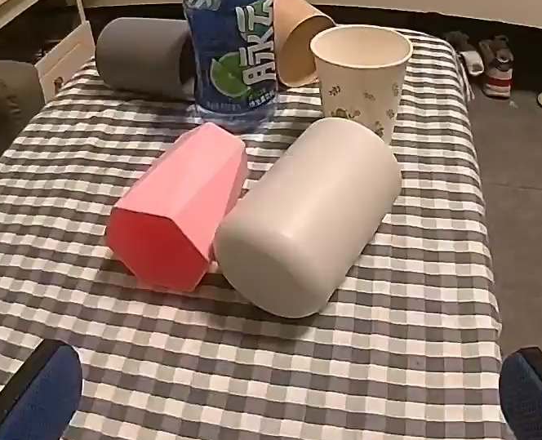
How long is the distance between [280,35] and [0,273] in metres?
0.280

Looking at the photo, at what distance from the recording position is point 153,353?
0.265 m

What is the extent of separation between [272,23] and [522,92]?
124.7 cm

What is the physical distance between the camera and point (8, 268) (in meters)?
0.311

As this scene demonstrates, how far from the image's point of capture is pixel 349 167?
0.865ft

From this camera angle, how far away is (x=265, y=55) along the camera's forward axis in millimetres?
367

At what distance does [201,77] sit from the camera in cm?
36.9

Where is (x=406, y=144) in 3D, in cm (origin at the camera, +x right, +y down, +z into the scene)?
(10.5, -5.9, 37.8)

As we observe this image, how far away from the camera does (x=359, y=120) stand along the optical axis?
34.3cm

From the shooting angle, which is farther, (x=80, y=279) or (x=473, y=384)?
(x=80, y=279)

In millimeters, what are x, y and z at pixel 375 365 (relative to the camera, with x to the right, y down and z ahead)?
(54, 76, 251)

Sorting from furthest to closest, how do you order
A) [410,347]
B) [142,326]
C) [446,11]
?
[446,11] → [142,326] → [410,347]

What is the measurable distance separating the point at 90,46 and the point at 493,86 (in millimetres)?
1160

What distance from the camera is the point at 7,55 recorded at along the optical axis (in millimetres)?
1157

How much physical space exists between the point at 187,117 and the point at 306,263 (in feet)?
0.754

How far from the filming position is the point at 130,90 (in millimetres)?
441

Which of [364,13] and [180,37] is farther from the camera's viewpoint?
[364,13]

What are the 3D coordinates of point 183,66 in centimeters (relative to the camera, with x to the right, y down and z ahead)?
(-7.2, -12.4, 39.4)

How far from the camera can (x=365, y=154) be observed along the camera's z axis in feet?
0.887

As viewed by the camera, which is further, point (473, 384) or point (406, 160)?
point (406, 160)

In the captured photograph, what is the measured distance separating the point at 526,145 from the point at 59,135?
112.3 centimetres

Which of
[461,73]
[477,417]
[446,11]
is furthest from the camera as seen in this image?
[446,11]

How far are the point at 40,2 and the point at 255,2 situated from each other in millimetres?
1196
